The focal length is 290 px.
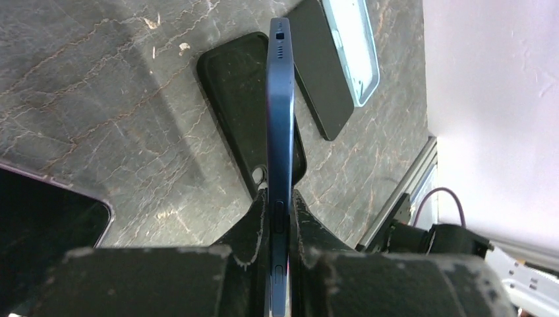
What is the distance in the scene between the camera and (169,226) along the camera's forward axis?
0.702ft

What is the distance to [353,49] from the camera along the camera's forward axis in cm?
36.2

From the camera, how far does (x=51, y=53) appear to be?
0.150 meters

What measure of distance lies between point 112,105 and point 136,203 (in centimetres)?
6.7

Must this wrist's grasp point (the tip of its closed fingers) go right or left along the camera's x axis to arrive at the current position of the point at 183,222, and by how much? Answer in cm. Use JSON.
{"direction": "left", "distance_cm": 7.7}

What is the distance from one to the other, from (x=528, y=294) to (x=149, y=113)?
0.526 metres

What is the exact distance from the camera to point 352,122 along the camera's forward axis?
1.286 ft

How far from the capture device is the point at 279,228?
0.096 meters

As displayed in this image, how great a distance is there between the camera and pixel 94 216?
0.554 ft

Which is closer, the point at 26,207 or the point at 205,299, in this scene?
the point at 205,299

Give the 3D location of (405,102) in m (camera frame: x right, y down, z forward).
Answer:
(0.226, -0.104, 0.526)

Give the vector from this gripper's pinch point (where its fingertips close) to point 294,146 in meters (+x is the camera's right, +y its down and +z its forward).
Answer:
(0.013, -0.032, 0.154)

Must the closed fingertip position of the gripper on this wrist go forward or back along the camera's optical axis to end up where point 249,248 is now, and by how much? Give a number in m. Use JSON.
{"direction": "back", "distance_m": 0.075}

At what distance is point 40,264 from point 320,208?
0.902 ft

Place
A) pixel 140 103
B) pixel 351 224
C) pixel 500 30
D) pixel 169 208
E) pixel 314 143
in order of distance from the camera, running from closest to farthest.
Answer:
1. pixel 140 103
2. pixel 169 208
3. pixel 314 143
4. pixel 351 224
5. pixel 500 30

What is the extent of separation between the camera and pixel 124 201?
0.188 metres

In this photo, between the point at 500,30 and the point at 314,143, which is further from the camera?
the point at 500,30

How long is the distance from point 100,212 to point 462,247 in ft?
1.551

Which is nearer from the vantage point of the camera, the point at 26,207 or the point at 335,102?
the point at 26,207

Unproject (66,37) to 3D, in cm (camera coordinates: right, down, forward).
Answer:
(-11.9, -6.6, 15.4)

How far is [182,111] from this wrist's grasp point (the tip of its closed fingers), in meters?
0.109

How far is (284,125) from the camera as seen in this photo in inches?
3.21

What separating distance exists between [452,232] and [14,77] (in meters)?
0.527

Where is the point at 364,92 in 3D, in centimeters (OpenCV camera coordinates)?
(11.2, -9.2, 39.6)

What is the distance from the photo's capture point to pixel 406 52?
0.497 m

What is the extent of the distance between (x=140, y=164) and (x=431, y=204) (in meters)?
0.735

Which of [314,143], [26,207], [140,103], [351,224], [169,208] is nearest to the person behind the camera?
[26,207]
